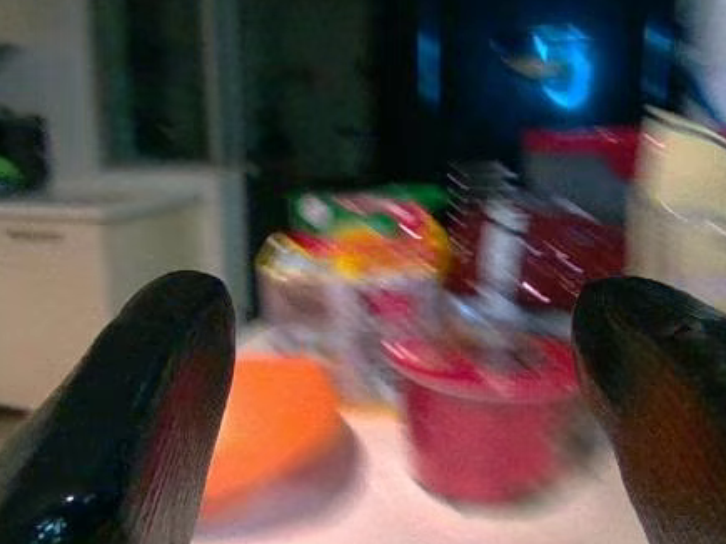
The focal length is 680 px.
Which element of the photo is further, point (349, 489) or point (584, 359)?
point (349, 489)

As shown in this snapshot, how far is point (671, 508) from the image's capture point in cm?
7.8

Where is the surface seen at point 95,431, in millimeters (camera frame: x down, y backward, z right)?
(15, -62, -24)

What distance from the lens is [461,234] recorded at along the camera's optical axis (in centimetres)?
54.1

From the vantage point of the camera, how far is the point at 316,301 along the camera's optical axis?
0.55 metres

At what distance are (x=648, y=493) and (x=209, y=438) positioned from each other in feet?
0.18

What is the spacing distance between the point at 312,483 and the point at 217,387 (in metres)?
0.38

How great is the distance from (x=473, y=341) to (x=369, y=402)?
106 mm

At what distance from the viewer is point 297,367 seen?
514mm

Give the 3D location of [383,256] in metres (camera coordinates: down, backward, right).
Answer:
(-0.013, -0.551, 0.016)

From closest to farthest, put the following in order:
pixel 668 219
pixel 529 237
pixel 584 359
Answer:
pixel 584 359
pixel 668 219
pixel 529 237

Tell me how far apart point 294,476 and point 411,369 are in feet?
0.38

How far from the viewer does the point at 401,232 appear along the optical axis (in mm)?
566

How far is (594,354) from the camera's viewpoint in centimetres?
9.7

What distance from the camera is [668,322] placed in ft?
0.26

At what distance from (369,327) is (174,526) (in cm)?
46.6

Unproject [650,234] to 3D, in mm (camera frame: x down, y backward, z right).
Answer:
(-22, -387, 163)

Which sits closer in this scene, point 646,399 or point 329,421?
point 646,399

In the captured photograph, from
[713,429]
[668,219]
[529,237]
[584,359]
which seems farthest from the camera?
[529,237]

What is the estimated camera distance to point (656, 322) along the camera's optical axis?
0.08 metres

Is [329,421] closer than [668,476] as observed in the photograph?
No

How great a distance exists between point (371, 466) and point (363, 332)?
4.29 inches

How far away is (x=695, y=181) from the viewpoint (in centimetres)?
39.4
